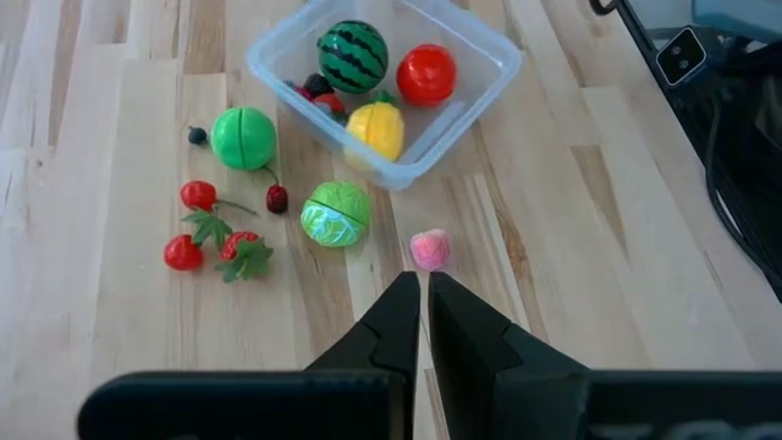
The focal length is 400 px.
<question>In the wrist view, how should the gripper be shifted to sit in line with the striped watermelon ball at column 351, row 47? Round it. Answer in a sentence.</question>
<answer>You point straight at the striped watermelon ball at column 351, row 47 after moving 2 inches to the left and 3 inches up.</answer>
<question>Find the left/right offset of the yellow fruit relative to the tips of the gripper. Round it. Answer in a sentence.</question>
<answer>The lateral shift required before the jaws line up with the yellow fruit is 1 inch to the left.</answer>
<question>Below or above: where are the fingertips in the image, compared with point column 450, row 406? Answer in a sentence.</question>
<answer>In the image, the fingertips are above point column 450, row 406.</answer>
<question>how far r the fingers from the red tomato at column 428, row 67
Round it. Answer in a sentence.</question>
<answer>Right now, the red tomato at column 428, row 67 is 11 inches from the gripper tips.</answer>
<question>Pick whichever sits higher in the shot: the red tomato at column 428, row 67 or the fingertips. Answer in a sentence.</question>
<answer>In the shot, the red tomato at column 428, row 67 appears higher than the fingertips.</answer>
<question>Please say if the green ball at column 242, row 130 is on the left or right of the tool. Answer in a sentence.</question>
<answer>To line up with the green ball at column 242, row 130, the gripper must shift left.</answer>
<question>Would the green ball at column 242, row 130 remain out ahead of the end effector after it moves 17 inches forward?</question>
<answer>no</answer>
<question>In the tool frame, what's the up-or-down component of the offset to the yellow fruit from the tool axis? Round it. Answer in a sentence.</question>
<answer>To bring the jaws onto the yellow fruit vertically in the wrist view, the gripper should travel 1 inch up.</answer>
